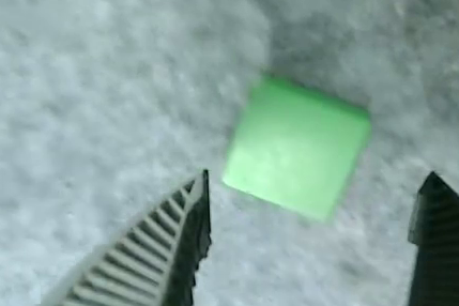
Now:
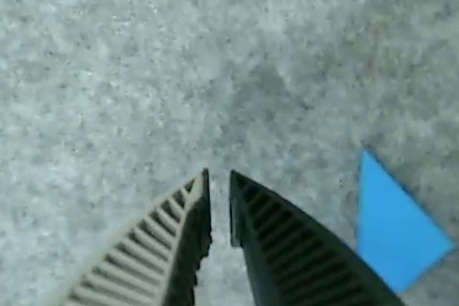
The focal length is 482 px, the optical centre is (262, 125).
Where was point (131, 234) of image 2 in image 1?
on the gripper
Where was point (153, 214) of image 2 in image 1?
on the gripper
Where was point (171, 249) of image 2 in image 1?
on the gripper
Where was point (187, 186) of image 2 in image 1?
on the gripper
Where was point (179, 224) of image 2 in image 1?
on the gripper
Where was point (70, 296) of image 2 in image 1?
on the gripper
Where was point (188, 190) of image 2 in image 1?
on the gripper
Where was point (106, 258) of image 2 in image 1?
on the gripper
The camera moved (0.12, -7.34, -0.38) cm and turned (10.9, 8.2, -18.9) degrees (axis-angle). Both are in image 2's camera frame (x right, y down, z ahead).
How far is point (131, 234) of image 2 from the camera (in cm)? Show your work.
Same point in image 1: it moves with the camera, so can't triangulate
Depth ~ 9.9 cm
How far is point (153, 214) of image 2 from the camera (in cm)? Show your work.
Same point in image 1: it moves with the camera, so can't triangulate
Depth ~ 10.6 cm
